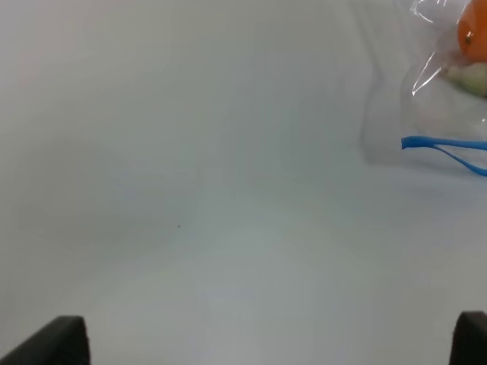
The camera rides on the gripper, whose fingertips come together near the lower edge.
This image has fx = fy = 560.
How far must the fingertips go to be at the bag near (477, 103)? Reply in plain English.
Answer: The gap from the gripper tips to the bag near (477, 103) is around 438 millimeters.
